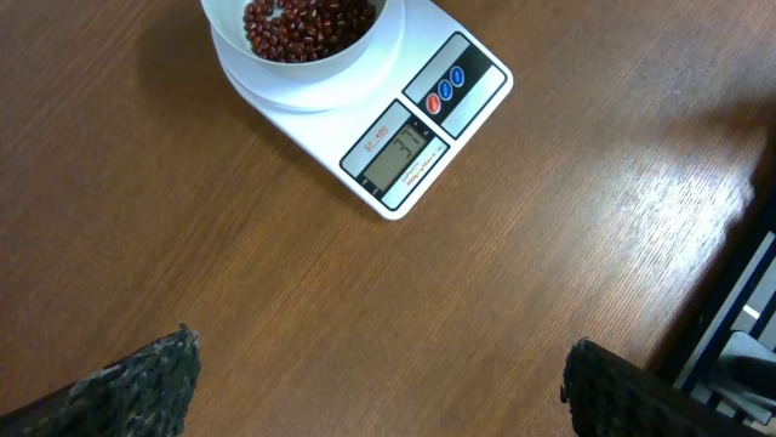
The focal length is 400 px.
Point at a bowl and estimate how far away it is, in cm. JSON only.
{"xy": [311, 72], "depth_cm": 25.0}
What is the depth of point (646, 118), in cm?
32.4
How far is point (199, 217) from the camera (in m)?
0.307
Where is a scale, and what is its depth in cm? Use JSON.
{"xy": [383, 120], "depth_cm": 29.6}
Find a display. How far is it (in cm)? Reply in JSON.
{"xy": [383, 170], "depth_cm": 29.5}
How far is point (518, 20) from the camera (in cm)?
33.2
